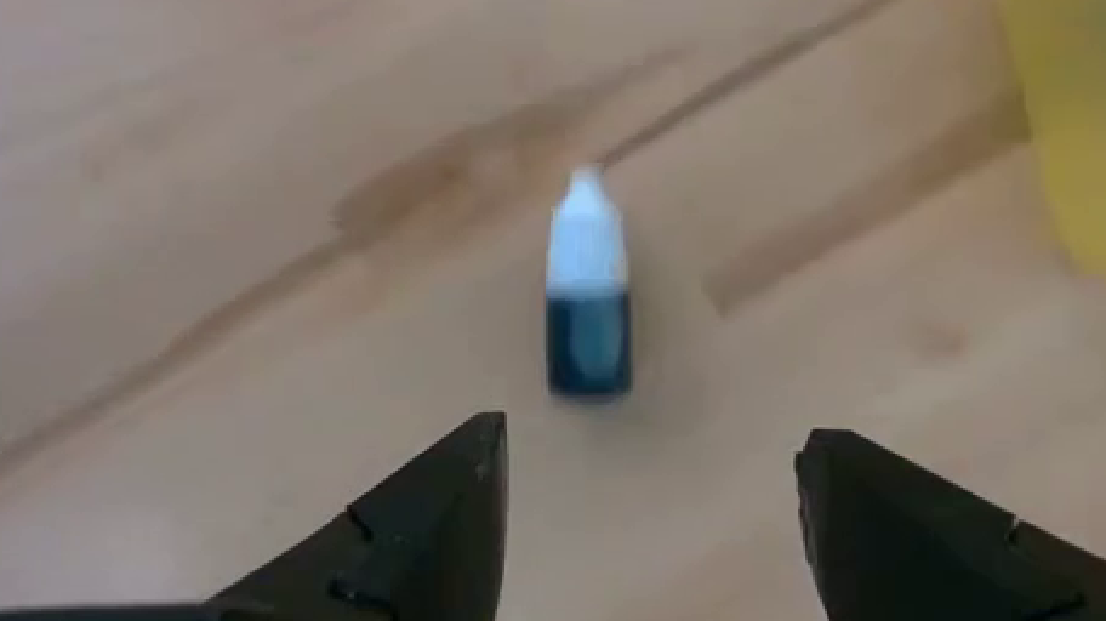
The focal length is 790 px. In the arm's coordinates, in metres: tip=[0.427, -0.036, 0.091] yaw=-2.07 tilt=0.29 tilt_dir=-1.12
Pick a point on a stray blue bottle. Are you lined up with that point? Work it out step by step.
Stray blue bottle: at (585, 318)
Spot straight below the gripper: (593, 374)
Error right in the picture ≈ -0.002 m
Error up in the picture ≈ 0.012 m
Picture right, in the arm's axes = (cos(yaw), sin(yaw)) = (cos(-2.07), sin(-2.07)) = (-0.479, -0.878)
Picture up, in the arm's axes = (-sin(yaw), cos(yaw)) = (0.878, -0.479)
Move = error right × picture right + error up × picture up = -0.002 × (-0.479, -0.878) + 0.012 × (0.878, -0.479) = (0.011, -0.004) m
New position = tip + move = (0.427, -0.036) + (0.011, -0.004) = (0.438, -0.040) m
Distance to move = √(0.011² + (-0.004)²) = 0.012 m
Lined up (within 0.02 m)? 0.012 < 0.02, so yes
